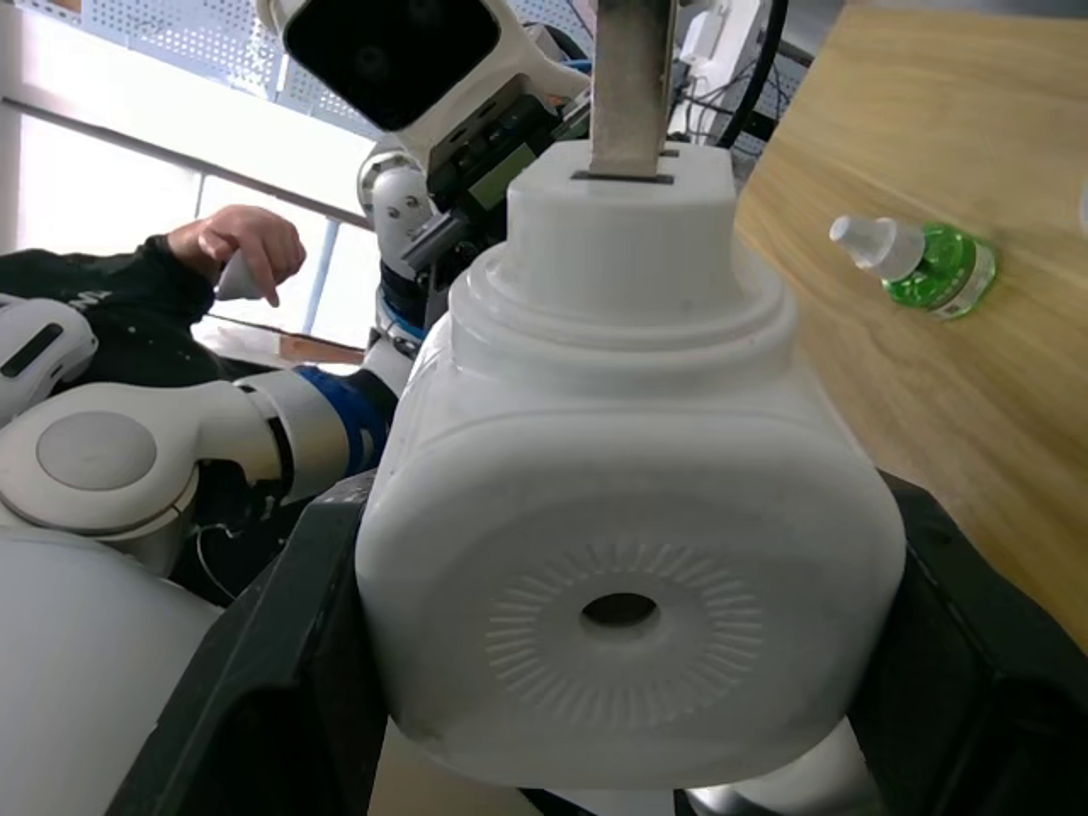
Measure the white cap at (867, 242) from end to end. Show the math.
Actual size ≈ 4.8 cm
Edges: (830, 231), (921, 259)
Apparent size = √((921 − 830)² + (259 − 231)²) = 95 px
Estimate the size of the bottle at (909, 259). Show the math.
Actual size ≈ 8.8 cm
Edges: (830, 231), (989, 287)
Apparent size = √((989 − 830)² + (287 − 231)²) = 169 px
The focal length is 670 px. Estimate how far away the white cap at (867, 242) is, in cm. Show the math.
Distance from the camera = focal length × actual size / apparent size = 670 × 4.8 / 95 = 33.9 cm
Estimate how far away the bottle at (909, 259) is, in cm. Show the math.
Distance from the camera = focal length × actual size / apparent size = 670 × 8.8 / 169 = 34.9 cm
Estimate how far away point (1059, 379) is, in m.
0.290
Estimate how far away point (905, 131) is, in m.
0.427
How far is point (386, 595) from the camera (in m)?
0.066
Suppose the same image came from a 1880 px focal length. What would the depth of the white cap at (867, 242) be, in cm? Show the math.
Distance from the camera = focal length × actual size / apparent size = 1880 × 4.8 / 95 = 95.0 cm
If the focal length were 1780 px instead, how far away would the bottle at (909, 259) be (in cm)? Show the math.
Distance from the camera = focal length × actual size / apparent size = 1780 × 8.8 / 169 = 92.7 cm
